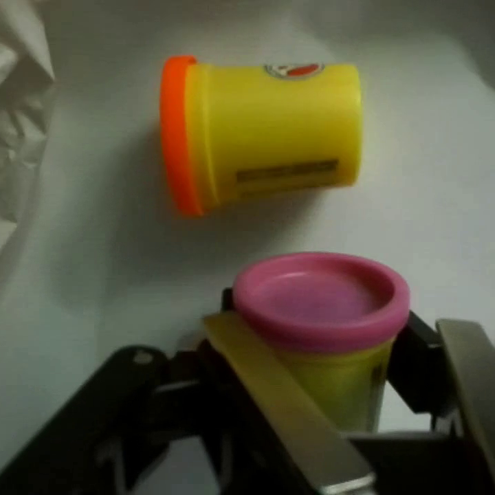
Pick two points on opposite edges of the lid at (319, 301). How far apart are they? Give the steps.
True size ~ 4.6 cm
Edge pixels: (234, 299), (409, 305)
Apparent size = sqrt((409 - 234)**2 + (305 - 299)**2) = 175 px
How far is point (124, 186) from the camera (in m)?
0.201
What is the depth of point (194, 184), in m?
0.147
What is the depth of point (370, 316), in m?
0.126
